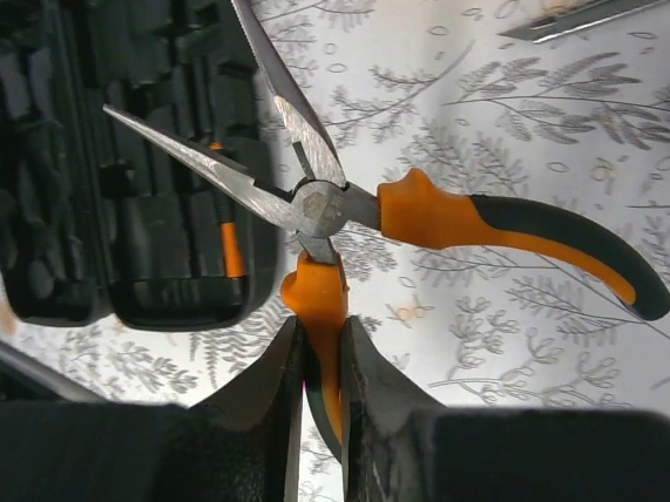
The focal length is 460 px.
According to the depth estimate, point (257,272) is 257 mm from the camera.
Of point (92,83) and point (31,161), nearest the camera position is point (92,83).
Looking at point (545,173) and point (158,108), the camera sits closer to point (545,173).
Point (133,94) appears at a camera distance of 303 mm.
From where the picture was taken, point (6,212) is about 333 mm away.
